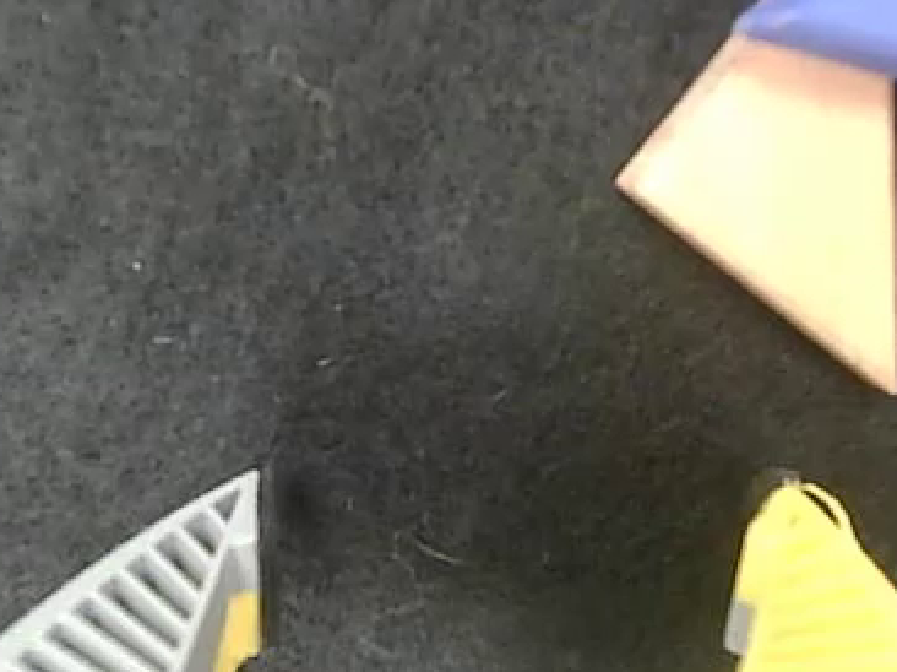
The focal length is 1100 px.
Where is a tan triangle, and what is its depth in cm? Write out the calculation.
Pixel: (795, 217)
Endpoints: (753, 289), (891, 111)
Span in pixels = sqrt((891 - 753)**2 + (289 - 111)**2) = 225 px
True span ~ 2.2 cm
Depth = focal length * true span / span in pixels = 1100 * 2.2 / 225 = 10.8 cm
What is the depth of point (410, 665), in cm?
13.6
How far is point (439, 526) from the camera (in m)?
0.130
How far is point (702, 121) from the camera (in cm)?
11.1
